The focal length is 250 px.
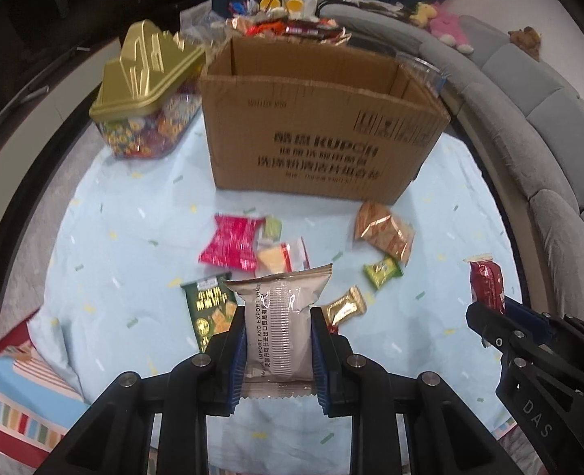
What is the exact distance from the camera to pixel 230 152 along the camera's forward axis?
243 mm

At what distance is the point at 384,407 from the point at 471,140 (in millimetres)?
1411

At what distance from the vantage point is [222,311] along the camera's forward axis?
8.71 inches

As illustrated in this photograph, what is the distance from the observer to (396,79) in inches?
10.97

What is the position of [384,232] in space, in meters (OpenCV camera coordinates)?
(0.102, -0.006, 0.263)

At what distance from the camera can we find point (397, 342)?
0.767 feet

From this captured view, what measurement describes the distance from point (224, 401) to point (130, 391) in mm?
30

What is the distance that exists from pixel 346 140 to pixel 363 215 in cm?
9.6

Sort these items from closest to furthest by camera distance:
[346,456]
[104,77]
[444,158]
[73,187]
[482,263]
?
[482,263] < [346,456] < [104,77] < [444,158] < [73,187]

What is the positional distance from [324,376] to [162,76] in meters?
0.370

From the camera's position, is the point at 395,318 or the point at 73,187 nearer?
the point at 395,318

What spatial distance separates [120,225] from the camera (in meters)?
0.262

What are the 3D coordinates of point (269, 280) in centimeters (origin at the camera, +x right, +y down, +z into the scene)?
(-1.0, 1.9, 10.8)

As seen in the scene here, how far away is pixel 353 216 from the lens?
30.3 centimetres

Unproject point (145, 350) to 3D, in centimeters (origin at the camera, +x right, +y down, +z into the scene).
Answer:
(-14.7, 11.2, 20.0)

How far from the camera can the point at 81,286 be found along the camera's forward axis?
0.217m

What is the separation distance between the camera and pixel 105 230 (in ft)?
0.839

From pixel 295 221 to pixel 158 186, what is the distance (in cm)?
18.8

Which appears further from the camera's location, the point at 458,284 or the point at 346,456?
the point at 458,284

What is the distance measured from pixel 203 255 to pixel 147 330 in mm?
100

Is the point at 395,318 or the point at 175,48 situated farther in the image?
the point at 175,48

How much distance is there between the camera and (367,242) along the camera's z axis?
0.943ft

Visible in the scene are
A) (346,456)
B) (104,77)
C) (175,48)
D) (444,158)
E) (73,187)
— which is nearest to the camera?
(346,456)
